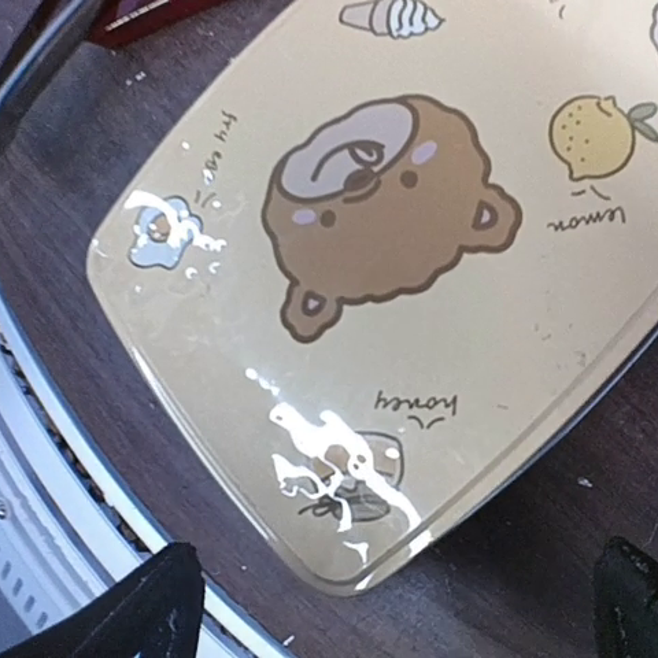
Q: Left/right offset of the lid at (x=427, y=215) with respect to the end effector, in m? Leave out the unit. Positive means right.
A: 0.006
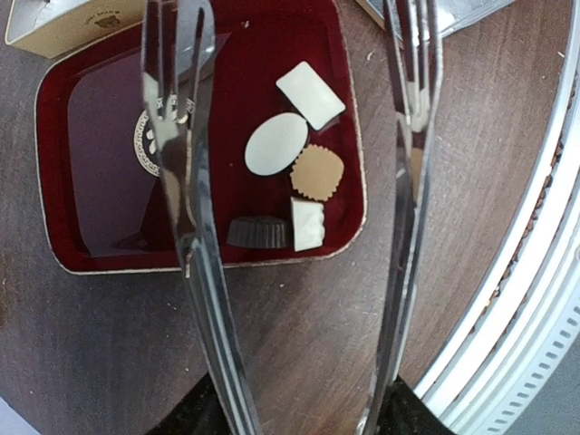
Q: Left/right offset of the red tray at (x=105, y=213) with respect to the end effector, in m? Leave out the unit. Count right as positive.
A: -0.147
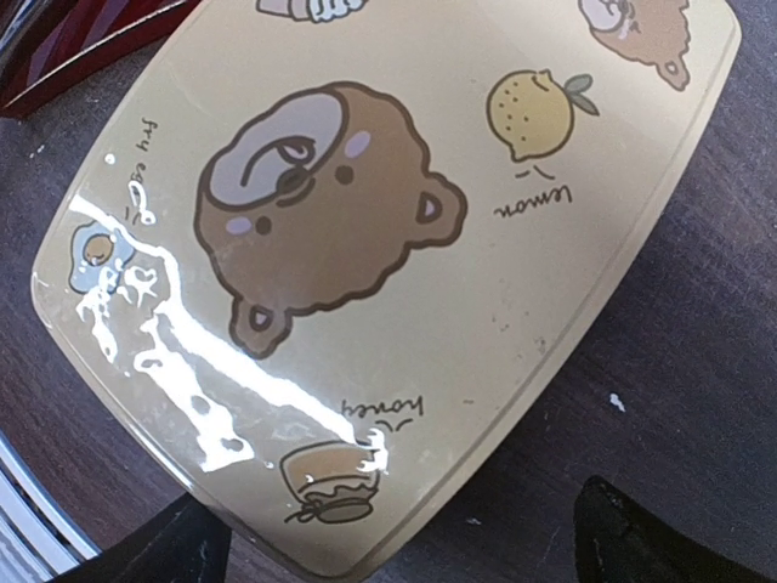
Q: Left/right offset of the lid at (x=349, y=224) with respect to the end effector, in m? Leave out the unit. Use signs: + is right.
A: -0.010
